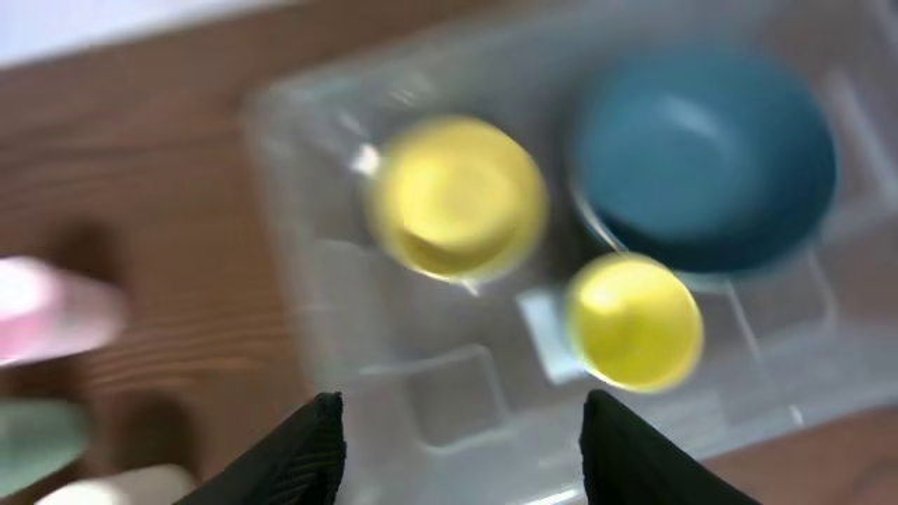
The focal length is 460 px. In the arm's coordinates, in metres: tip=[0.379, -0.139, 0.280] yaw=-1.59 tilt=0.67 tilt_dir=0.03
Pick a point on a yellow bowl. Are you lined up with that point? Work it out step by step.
Yellow bowl: at (634, 316)
Going straight down, the gripper lands at: (464, 368)
Error right in the picture ≈ 0.113 m
Error up in the picture ≈ 0.037 m
Picture right, in the arm's axes = (cos(yaw), sin(yaw)) = (cos(-1.59), sin(-1.59)) = (-0.019, -1.000)
Picture up, in the arm's axes = (-sin(yaw), cos(yaw)) = (1.000, -0.019)
Move = error right × picture right + error up × picture up = 0.113 × (-0.019, -1.000) + 0.037 × (1.000, -0.019) = (0.035, -0.114) m
Goal = tip + move = (0.379, -0.139) + (0.035, -0.114) = (0.414, -0.253) m
Length of the move = √(0.035² + (-0.114)²) = 0.119 m
Lined up (within 0.02 m)? 0.119 ≥ 0.02, so no
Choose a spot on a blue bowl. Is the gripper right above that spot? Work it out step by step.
Blue bowl: at (706, 173)
Going straight down, the gripper lands at: (464, 368)
Error right in the picture ≈ 0.190 m
Error up in the picture ≈ 0.153 m
Picture right, in the arm's axes = (cos(yaw), sin(yaw)) = (cos(-1.59), sin(-1.59)) = (-0.019, -1.000)
Picture up, in the arm's axes = (-sin(yaw), cos(yaw)) = (1.000, -0.019)
Move = error right × picture right + error up × picture up = 0.190 × (-0.019, -1.000) + 0.153 × (1.000, -0.019) = (0.149, -0.193) m
Goal = tip + move = (0.379, -0.139) + (0.149, -0.193) = (0.528, -0.332) m
Length of the move = √(0.149² + (-0.193)²) = 0.244 m
Lined up (within 0.02 m)? 0.244 ≥ 0.02, so no
